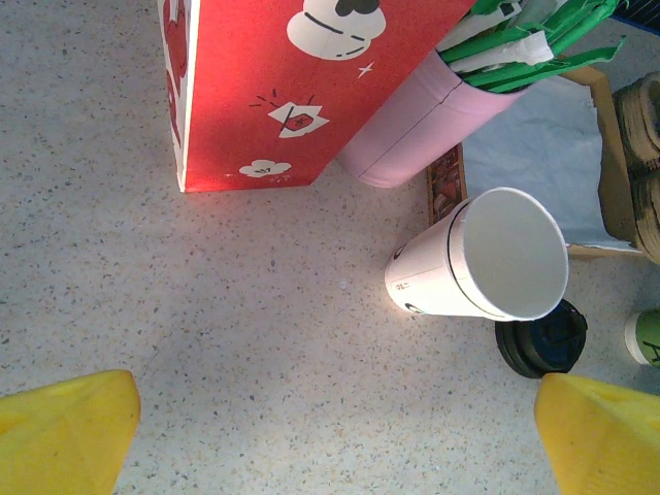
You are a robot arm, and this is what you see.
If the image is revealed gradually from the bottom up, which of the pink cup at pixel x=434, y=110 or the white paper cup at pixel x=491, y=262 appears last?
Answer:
The pink cup.
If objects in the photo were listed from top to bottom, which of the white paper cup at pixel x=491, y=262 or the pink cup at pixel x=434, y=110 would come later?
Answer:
The white paper cup.
